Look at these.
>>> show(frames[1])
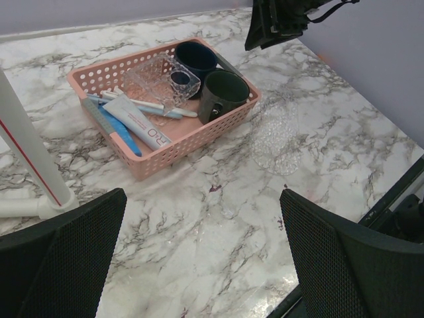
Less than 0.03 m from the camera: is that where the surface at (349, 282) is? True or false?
False
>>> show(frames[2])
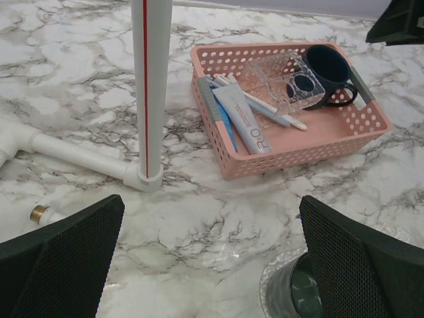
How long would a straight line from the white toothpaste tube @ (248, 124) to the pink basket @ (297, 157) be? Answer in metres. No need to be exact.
0.09
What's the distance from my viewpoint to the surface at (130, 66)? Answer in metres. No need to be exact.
0.53
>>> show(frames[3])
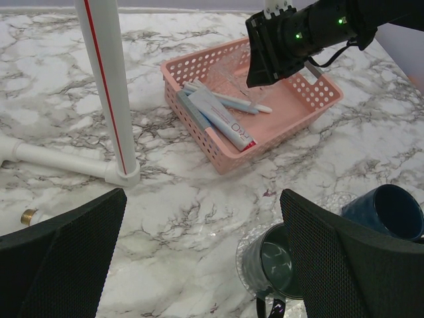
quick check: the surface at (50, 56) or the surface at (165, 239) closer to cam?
surface at (165, 239)
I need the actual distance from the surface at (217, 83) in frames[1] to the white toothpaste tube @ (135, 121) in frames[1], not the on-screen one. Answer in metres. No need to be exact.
0.18
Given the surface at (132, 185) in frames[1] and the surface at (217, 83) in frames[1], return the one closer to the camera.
surface at (132, 185) in frames[1]
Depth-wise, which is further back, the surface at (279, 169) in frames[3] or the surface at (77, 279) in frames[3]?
surface at (279, 169) in frames[3]
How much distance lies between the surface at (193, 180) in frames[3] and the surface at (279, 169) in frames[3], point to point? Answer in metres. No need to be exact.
0.17
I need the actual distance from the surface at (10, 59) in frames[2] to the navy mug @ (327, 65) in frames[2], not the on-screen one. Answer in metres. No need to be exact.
0.54
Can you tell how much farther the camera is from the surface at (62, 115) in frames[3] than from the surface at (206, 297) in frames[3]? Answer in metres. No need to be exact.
0.08
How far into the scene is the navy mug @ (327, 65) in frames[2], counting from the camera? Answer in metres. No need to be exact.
0.55
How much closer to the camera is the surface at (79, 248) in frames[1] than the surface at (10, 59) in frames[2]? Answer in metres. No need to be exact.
0.39
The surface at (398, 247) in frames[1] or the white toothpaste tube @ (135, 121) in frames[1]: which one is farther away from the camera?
white toothpaste tube @ (135, 121) in frames[1]
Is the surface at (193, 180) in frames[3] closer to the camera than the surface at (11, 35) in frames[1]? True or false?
True
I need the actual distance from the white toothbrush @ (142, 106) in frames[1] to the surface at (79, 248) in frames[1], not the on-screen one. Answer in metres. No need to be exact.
0.43
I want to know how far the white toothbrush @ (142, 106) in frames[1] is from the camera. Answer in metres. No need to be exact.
0.50
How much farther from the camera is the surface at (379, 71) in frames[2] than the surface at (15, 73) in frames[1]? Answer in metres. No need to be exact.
0.19
